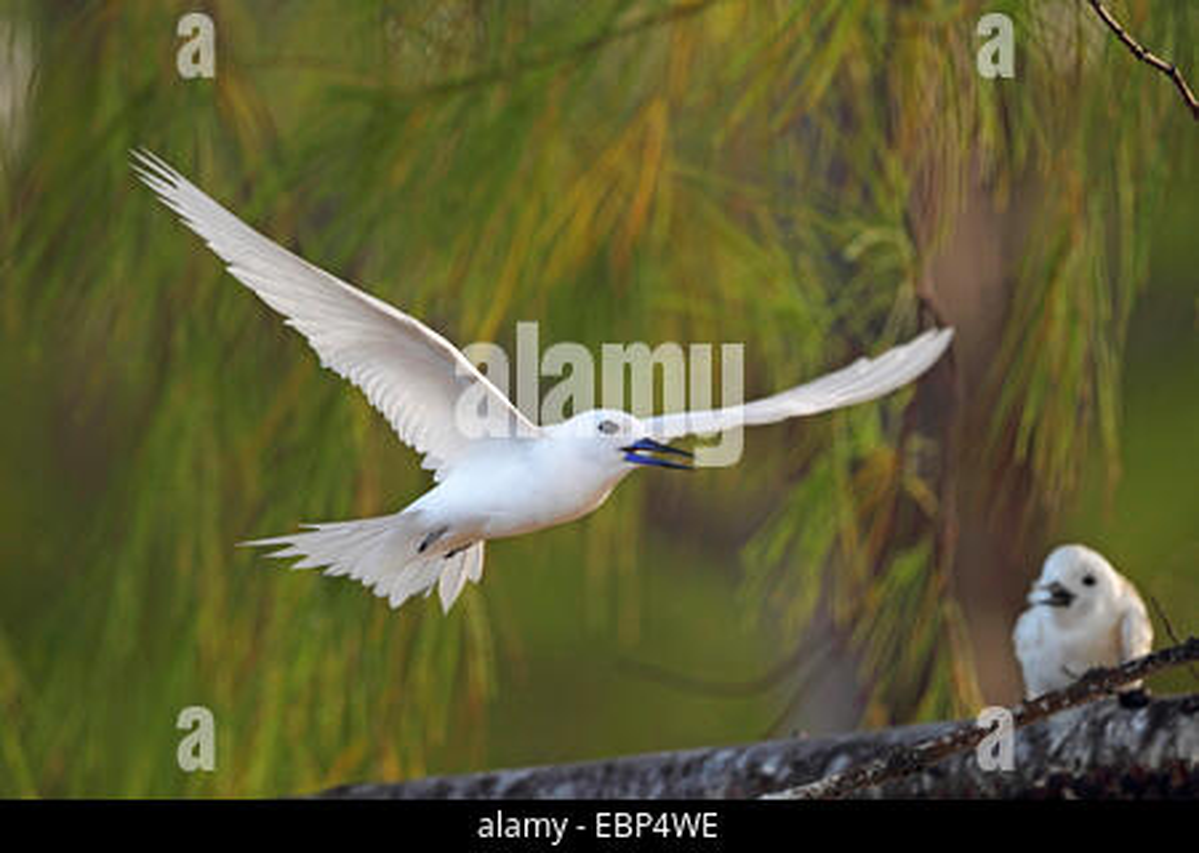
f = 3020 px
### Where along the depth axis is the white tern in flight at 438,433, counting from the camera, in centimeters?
About 141.6 cm from the camera.

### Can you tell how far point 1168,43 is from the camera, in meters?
Depth: 1.497 m.

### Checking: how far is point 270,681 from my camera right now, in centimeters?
171.5 cm or so.

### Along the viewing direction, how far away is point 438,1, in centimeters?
Roughly 170.3 cm.

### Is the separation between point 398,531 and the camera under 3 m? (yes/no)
Yes.

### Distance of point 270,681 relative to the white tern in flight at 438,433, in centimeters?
I get 34.9 cm.

